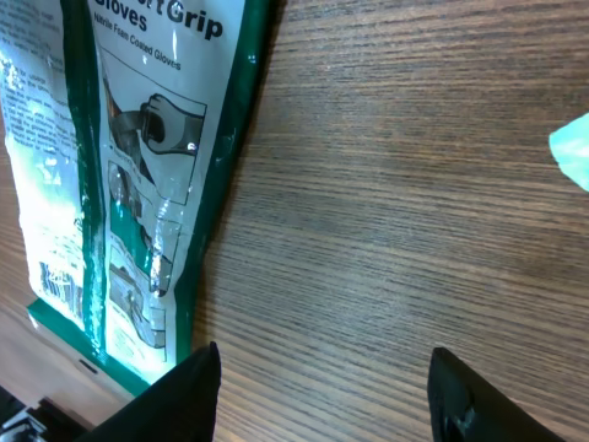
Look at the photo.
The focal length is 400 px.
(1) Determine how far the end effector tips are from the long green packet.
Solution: ~113 mm
